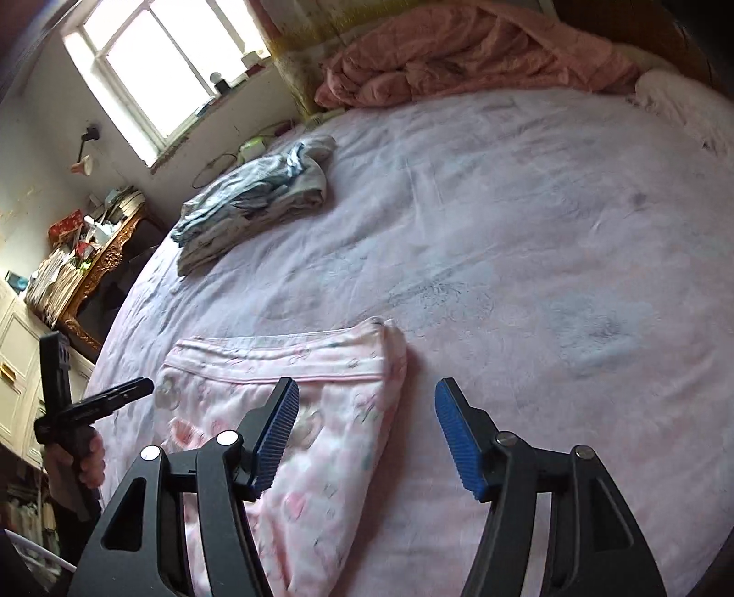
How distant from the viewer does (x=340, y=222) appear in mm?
339

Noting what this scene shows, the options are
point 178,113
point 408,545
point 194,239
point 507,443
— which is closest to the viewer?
point 507,443

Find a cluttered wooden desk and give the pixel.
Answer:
(87, 271)

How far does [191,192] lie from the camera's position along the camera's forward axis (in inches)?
48.88

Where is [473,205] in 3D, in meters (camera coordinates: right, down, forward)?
(0.105, -0.104, 0.252)

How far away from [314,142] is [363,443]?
54.2 cm

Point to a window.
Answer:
(160, 69)

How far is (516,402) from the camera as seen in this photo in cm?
13.0

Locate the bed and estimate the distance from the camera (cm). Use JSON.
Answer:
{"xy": [527, 221], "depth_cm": 20.7}

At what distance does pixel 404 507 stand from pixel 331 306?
0.573ft

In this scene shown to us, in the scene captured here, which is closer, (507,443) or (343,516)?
(507,443)

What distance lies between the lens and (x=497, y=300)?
17.7cm

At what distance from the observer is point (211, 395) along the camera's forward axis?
0.222 metres

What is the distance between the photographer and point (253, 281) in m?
0.346

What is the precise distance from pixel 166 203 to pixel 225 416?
66.03 inches

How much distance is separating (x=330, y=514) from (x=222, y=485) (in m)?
0.097

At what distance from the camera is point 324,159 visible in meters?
0.495

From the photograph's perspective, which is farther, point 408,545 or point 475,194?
point 475,194

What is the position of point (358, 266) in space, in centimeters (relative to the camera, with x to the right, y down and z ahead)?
(-0.9, -4.2, 26.9)

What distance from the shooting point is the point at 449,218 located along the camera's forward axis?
0.255m
